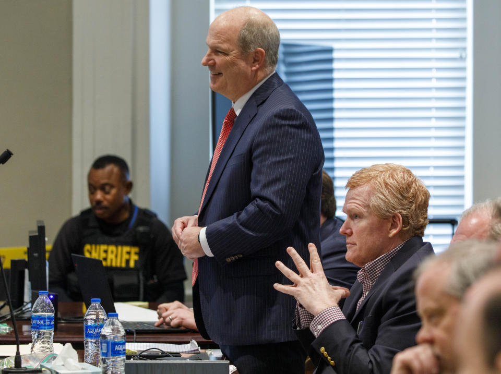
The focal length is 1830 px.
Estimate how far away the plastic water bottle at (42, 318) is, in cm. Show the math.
Edge pixels: (42, 291), (42, 353)
Actual size: about 16.1 cm
Size in the image = 353 - 291 = 62 px
Distance = focal length * actual size / size in the image = 1830 * 16.1 / 62 = 475.2 cm
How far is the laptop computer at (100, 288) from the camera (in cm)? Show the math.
Edge pixels: (72, 255), (165, 333)
Actual size: about 33.1 cm
Size in the image = sqrt((165 - 72)^2 + (333 - 255)^2) = 121 px
Distance = focal length * actual size / size in the image = 1830 * 33.1 / 121 = 500.6 cm
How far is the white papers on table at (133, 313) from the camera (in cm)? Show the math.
Edge pixels: (116, 311), (156, 312)
Actual size: about 11.8 cm
Size in the image = sqrt((156 - 116)^2 + (312 - 311)^2) = 40 px
Distance = focal length * actual size / size in the image = 1830 * 11.8 / 40 = 539.9 cm
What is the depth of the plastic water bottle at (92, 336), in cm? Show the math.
Edge pixels: (98, 298), (88, 363)
Actual size: about 16.9 cm
Size in the image = sqrt((98 - 88)^2 + (363 - 298)^2) = 66 px
Distance = focal length * actual size / size in the image = 1830 * 16.9 / 66 = 468.6 cm
